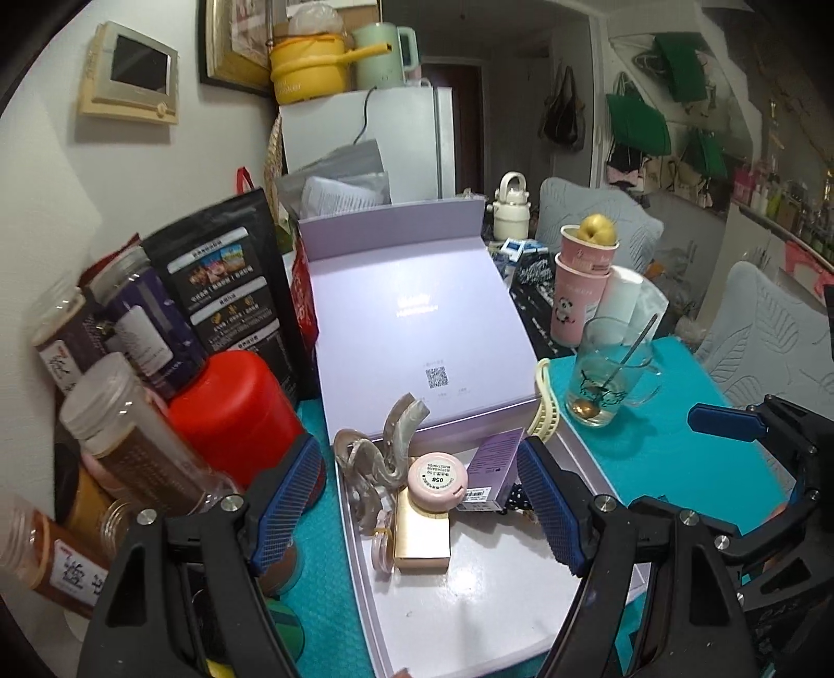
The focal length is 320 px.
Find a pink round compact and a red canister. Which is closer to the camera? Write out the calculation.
Pink round compact: pixel (436, 474), depth ≈ 24.5 cm
Red canister: pixel (235, 415), depth ≈ 19.8 cm
Compare the depths: 19.8 < 24.5
Closer: red canister
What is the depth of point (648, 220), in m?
0.470
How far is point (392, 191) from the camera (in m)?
0.882
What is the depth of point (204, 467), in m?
0.172
